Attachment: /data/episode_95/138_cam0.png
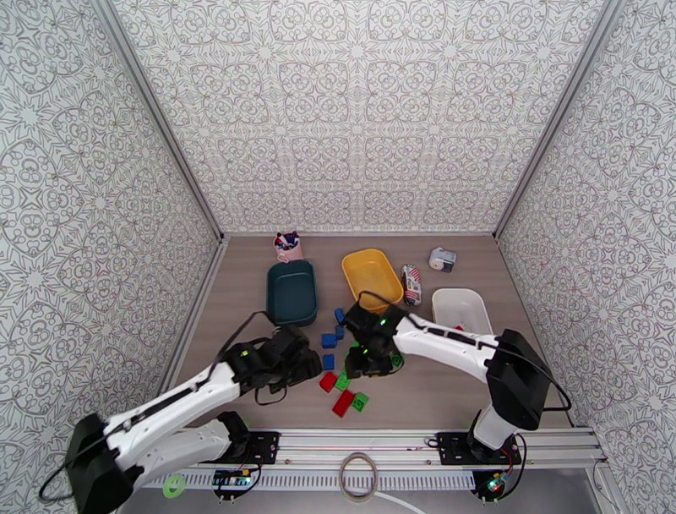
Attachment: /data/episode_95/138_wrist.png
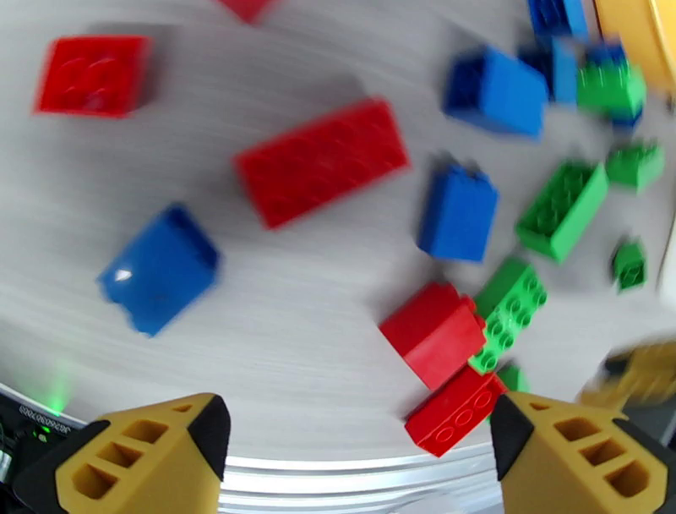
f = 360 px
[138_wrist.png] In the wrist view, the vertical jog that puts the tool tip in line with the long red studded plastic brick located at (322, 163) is 0.053 meters up.
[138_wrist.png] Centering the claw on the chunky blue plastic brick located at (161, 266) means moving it 0.068 meters to the left and 0.028 meters up.
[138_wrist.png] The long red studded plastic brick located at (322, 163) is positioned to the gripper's left.
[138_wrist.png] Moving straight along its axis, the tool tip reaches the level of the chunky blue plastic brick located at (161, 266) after 0.041 meters.
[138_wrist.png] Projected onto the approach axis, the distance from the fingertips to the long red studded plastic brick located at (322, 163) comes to 0.076 meters.
